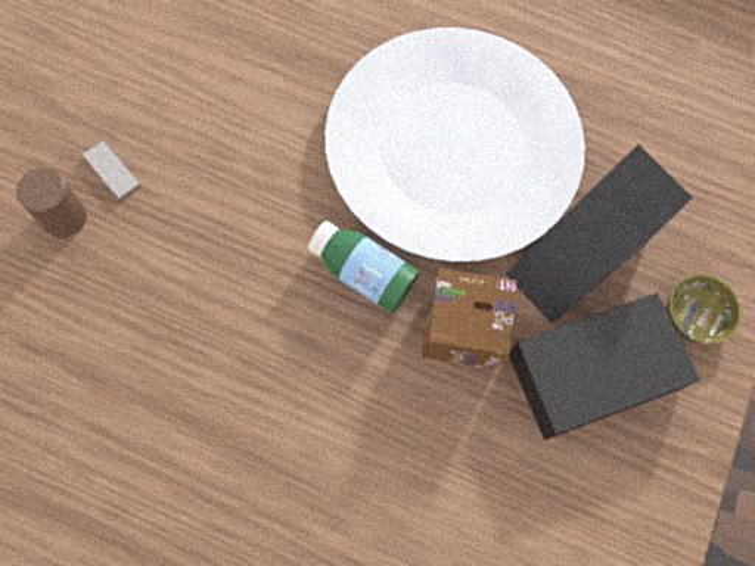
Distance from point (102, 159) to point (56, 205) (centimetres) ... 9
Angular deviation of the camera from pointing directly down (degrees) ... 18
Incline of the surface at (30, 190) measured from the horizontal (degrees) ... 0
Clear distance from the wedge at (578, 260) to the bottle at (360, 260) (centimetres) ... 8
